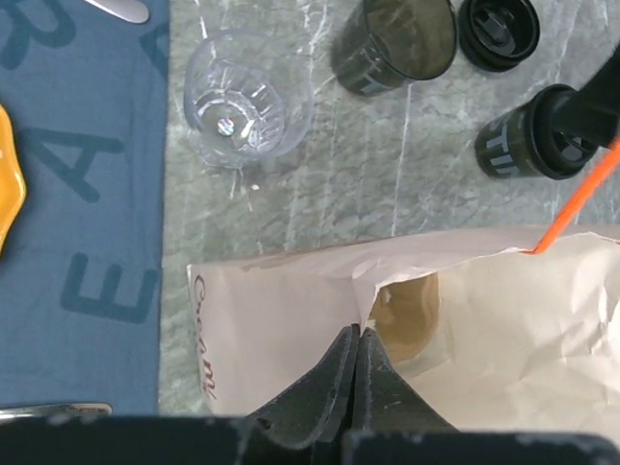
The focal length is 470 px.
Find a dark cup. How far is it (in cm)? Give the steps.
Position in the image: (397, 41)
Opposite edges: (333, 43), (455, 43)
Apparent size = 455 - 333 = 122 px
Real size ~ 10.6 cm
Depth = focal length * real size / apparent size = 470 * 10.6 / 122 = 40.8 cm
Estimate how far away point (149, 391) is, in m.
0.357
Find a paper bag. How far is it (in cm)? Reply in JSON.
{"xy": [578, 335], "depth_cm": 28.4}
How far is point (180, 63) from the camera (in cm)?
36.5
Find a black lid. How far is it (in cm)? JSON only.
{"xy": [498, 19], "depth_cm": 50.7}
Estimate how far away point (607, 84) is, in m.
0.344
